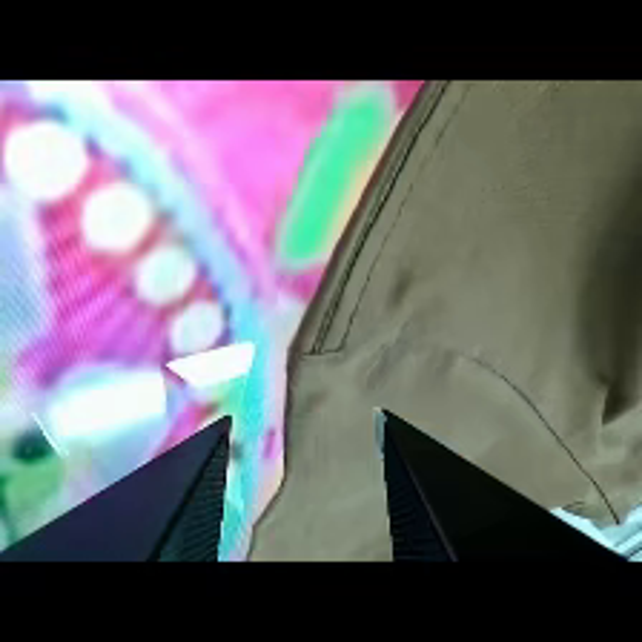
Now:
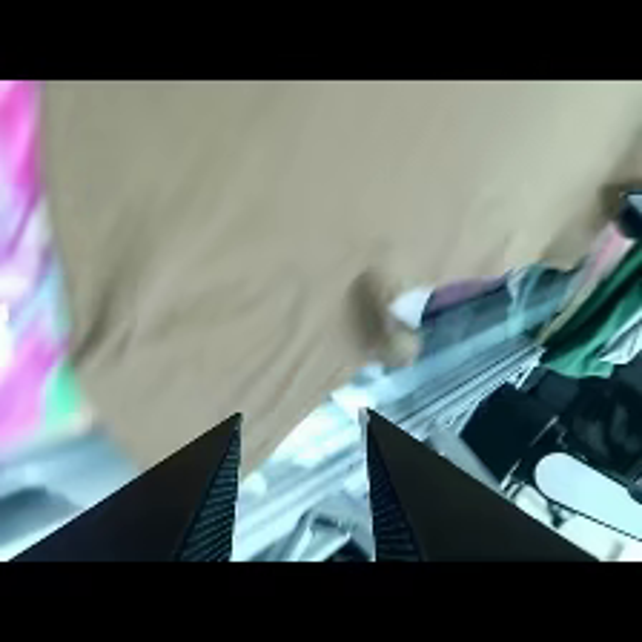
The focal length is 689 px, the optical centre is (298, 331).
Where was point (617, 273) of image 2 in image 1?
out of view
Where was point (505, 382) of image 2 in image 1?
out of view
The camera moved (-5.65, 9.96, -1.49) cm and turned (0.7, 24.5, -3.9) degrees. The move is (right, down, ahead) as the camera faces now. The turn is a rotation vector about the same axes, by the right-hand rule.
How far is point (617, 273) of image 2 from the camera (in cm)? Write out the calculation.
Same point in image 1: out of view, so can't triangulate
Estimated depth ≈ 93.7 cm
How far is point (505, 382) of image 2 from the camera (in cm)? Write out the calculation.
Same point in image 1: out of view, so can't triangulate
Estimated depth ≈ 84.2 cm
